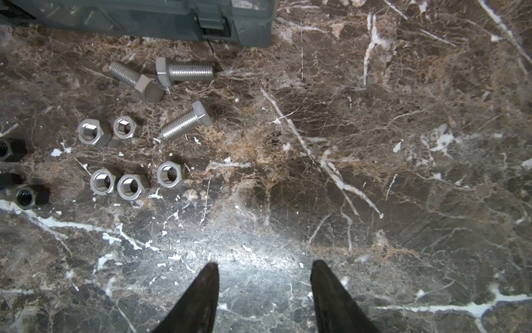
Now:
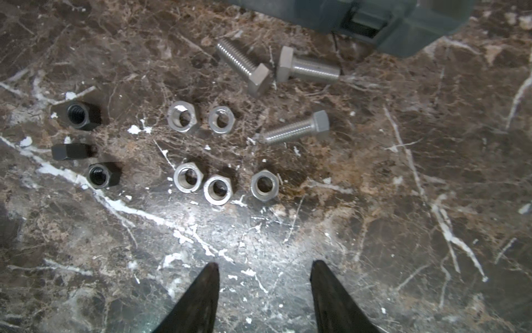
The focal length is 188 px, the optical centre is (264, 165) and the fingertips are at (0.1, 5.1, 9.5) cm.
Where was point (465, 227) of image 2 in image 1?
[353, 174]
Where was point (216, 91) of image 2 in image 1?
[121, 106]
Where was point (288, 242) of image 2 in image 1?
[204, 221]
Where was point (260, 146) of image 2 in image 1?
[165, 143]
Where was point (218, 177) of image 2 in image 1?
[128, 176]
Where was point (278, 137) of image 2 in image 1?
[172, 132]
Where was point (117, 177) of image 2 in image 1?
[46, 196]
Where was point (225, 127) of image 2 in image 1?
[128, 133]
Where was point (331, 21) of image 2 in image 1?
[193, 31]
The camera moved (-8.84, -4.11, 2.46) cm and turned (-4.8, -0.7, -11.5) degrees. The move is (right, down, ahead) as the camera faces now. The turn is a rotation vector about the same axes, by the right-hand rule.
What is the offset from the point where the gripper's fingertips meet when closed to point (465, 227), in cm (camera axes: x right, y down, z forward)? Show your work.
In image 1: (353, 174)
Lens distortion: small
Corrected for the turn = (353, 174) rotated by (4.8, 0.7, 11.5) degrees = (353, 176)
Disparity in x = 353 - 465 = -112 px
Pixels from centre = 353 - 264 = 89 px
Depth = (focal length * move right - pixels from centre * move ahead) / disparity = (188 * (-8.84) - 89 * 2.46) / (-112) = (-1661.92 - 218.94) / (-112) = -1880.86 / (-112) = 16.8 cm
Right of the camera: about 18.1 cm
Down from the camera: about 5.3 cm
Offset = (right, down, depth) - fingertips = (18.1, 5.3, 16.8) - (0.1, 5.1, 9.5) = (18.0, 0.2, 7.3) cm
If I closed now, would that point be between the fingertips? no
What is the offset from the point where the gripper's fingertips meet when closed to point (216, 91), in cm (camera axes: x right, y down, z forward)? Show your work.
In image 1: (121, 106)
Lens distortion: small
Corrected for the turn = (121, 106) rotated by (4.8, 0.7, 11.5) degrees = (136, 61)
Disparity in x = 136 - 216 = -80 px
Pixels from centre = 136 - 264 = -128 px
Depth = (focal length * move right - pixels from centre * move ahead) / disparity = (188 * (-8.84) - (-128) * 2.46) / (-80) = (-1661.92 - (-314.88)) / (-80) = -1347.04 / (-80) = 16.8 cm
Right of the camera: about -4.3 cm
Down from the camera: about -6.1 cm
Offset = (right, down, depth) - fingertips = (-4.3, -6.1, 16.8) - (0.1, 5.1, 9.5) = (-4.4, -11.2, 7.3) cm
If I closed now, would that point be between the fingertips? no
